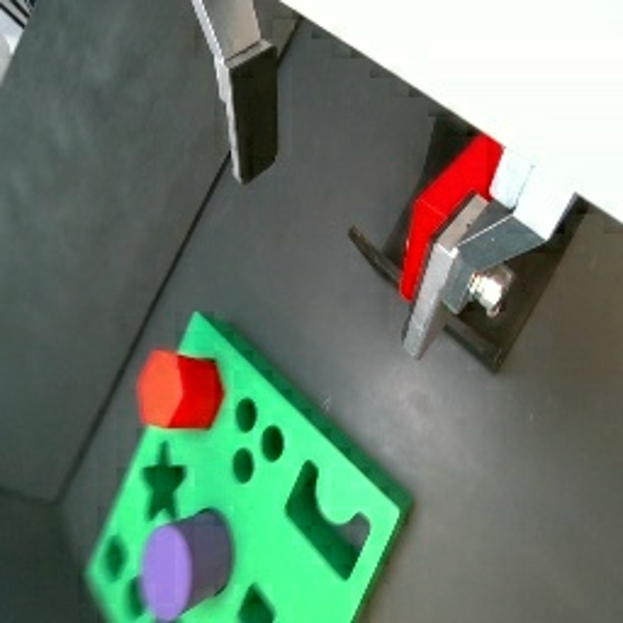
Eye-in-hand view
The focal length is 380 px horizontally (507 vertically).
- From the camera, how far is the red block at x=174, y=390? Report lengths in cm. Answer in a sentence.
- Looking through the camera, the red block at x=174, y=390 is about 30.0 cm away.
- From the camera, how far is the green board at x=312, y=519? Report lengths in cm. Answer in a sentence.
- Looking through the camera, the green board at x=312, y=519 is about 31.5 cm away.
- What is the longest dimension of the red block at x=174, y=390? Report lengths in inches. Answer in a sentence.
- The actual length of the red block at x=174, y=390 is close to 2.7 in.
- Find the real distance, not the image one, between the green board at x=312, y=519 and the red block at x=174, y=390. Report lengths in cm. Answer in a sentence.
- From the green board at x=312, y=519 to the red block at x=174, y=390 it is 13.8 cm.
